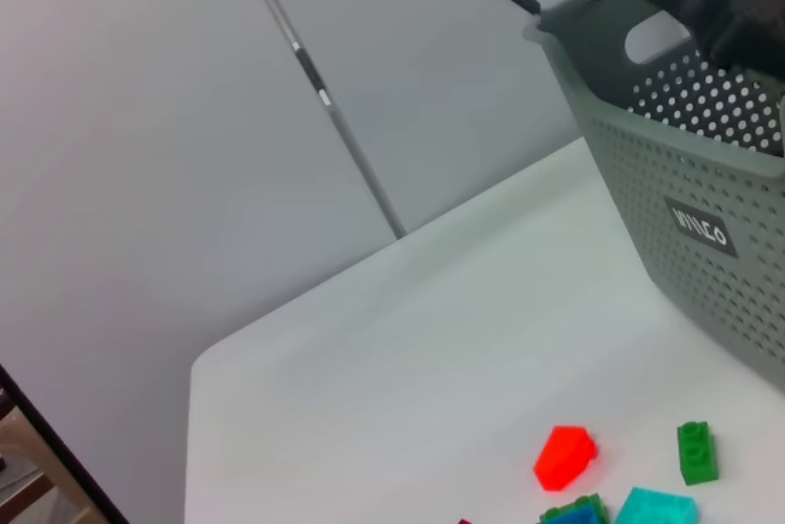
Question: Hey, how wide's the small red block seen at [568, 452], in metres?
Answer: 0.024

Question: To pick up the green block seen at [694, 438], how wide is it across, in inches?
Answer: 0.7

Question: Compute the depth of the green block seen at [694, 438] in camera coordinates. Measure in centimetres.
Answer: 43.2

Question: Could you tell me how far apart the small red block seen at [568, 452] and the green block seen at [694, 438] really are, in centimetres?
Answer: 6.6

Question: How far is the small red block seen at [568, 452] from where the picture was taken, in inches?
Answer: 18.0

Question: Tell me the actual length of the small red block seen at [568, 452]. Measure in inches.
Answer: 1.4

